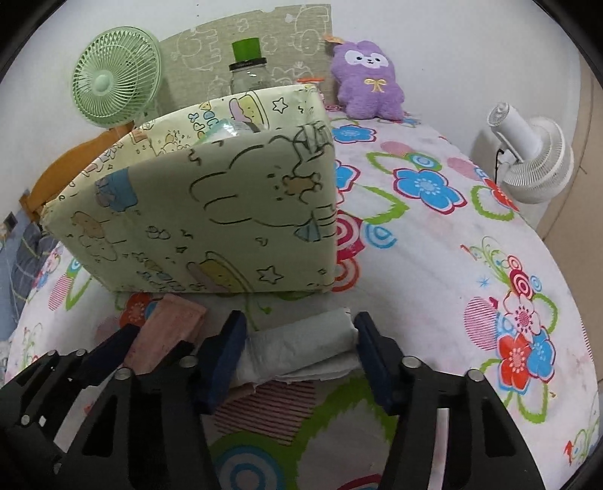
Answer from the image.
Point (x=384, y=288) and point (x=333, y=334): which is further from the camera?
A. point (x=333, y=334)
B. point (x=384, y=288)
B
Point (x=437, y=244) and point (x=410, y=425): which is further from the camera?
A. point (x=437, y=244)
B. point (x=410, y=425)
A
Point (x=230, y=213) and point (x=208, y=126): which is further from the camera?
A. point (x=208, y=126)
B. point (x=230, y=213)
A
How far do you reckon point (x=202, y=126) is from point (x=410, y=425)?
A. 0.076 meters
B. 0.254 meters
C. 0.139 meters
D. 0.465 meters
B
